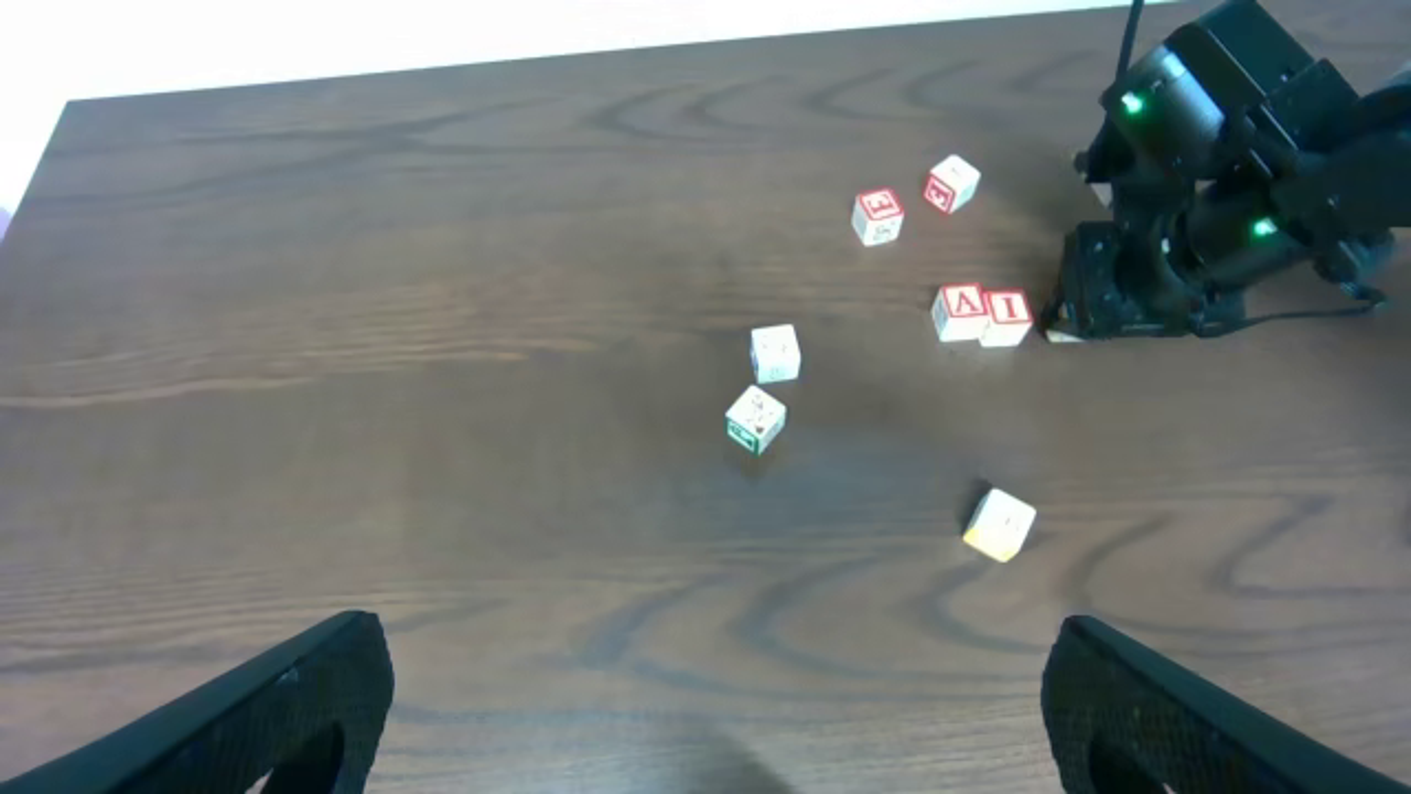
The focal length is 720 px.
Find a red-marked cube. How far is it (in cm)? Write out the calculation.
Pixel: (957, 309)
Endpoints: (933, 313), (988, 313)
Apparent span = 988 - 933 = 55 px
Real span ≈ 3.8 cm
Depth = focal length × real span / apparent span = 720 × 3.8 / 55 = 49.7 cm
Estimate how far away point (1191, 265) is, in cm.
36.7
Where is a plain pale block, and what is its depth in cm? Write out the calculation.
Pixel: (1002, 519)
Endpoints: (986, 554), (1013, 499)
Apparent span = √((1013 - 986)² + (554 - 499)²) = 61 px
Real span ≈ 3.9 cm
Depth = focal length × real span / apparent span = 720 × 3.9 / 61 = 46.0 cm
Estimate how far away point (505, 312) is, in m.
0.562
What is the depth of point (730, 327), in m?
0.551
